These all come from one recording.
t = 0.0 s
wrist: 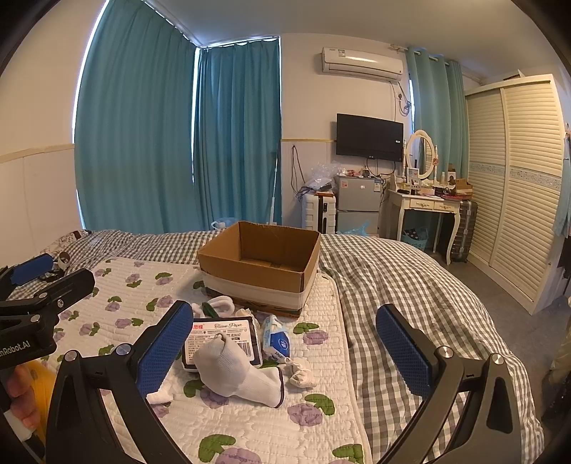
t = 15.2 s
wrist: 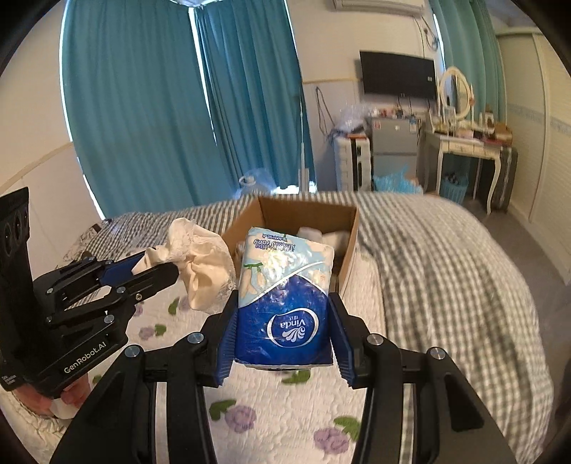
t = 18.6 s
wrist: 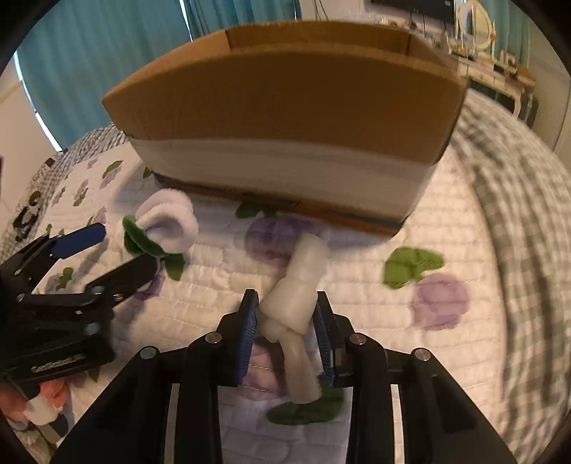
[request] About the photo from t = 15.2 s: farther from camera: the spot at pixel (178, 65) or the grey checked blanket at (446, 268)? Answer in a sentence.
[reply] The spot at pixel (178, 65) is further.
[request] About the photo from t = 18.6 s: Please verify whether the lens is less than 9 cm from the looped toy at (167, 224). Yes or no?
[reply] No.
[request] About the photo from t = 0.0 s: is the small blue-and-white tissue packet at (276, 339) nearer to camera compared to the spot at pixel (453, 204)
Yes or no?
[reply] Yes.
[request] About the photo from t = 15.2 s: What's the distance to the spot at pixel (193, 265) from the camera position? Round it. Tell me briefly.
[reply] 16 cm.
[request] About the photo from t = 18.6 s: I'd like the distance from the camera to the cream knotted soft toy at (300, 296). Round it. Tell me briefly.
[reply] 11 cm or so.
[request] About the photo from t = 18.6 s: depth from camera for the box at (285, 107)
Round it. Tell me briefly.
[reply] 8 cm.
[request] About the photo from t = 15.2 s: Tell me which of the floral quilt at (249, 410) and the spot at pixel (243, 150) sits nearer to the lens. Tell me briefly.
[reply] Going with the floral quilt at (249, 410).
